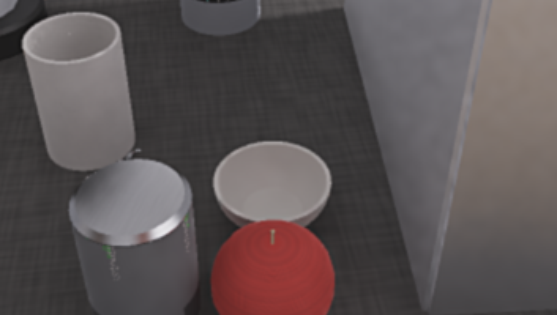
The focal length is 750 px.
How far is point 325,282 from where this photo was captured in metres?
0.483

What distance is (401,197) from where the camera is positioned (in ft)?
1.916

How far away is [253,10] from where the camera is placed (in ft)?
2.638

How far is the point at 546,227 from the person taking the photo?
0.477 m

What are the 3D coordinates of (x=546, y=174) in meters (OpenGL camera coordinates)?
(0.160, -0.010, -0.446)

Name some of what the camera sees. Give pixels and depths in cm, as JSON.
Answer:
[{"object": "can", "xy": [138, 252], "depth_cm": 44.3}, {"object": "mug", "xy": [81, 88], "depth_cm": 58.5}]

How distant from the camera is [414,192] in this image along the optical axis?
1.772 ft

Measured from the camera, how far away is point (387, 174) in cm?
63.6

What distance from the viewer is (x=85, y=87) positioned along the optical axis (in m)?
0.586

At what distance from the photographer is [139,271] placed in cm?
45.4
